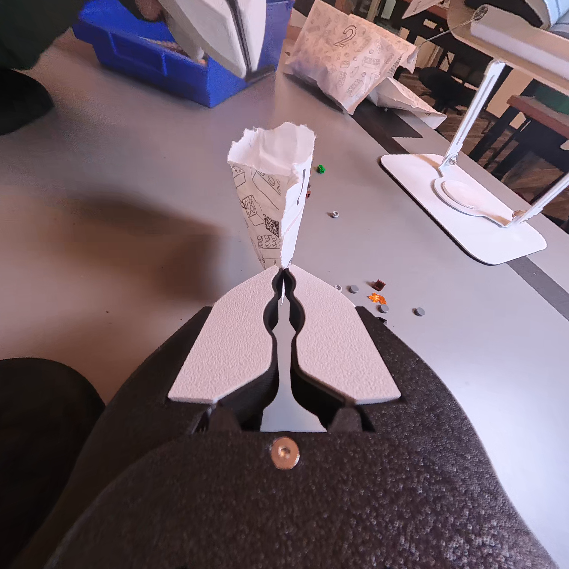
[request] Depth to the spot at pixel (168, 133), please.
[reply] The spot at pixel (168, 133) sits about 0.295 metres away.
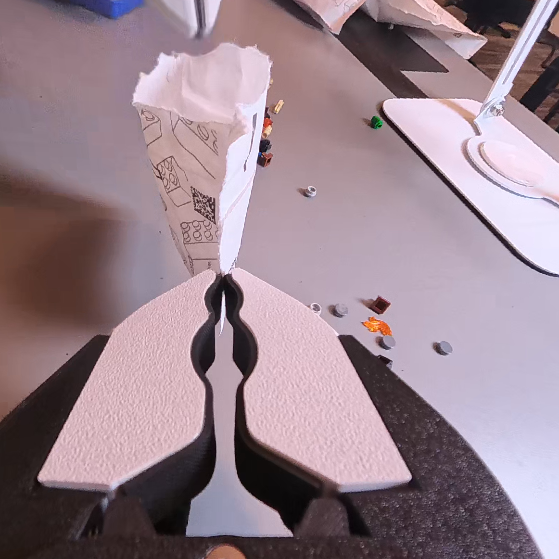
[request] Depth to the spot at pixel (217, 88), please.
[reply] The spot at pixel (217, 88) sits about 0.113 metres away.
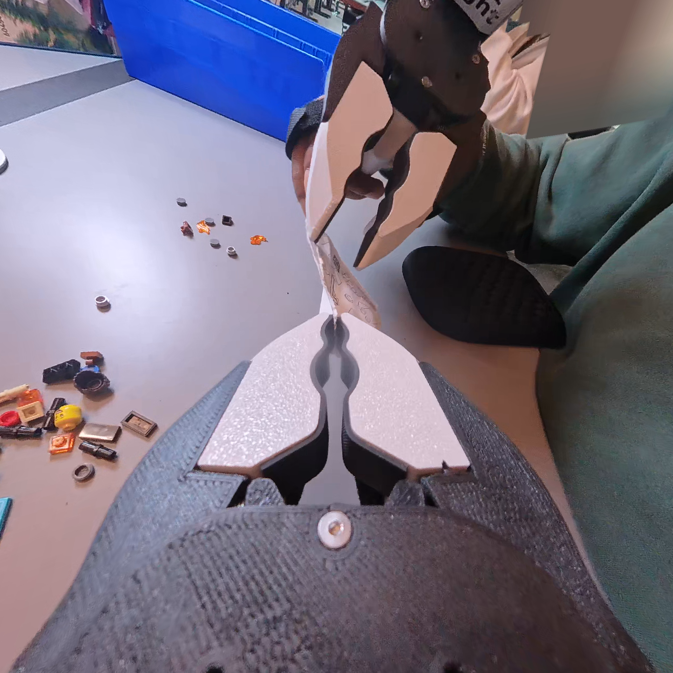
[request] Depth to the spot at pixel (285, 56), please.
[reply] The spot at pixel (285, 56) sits about 0.329 metres away.
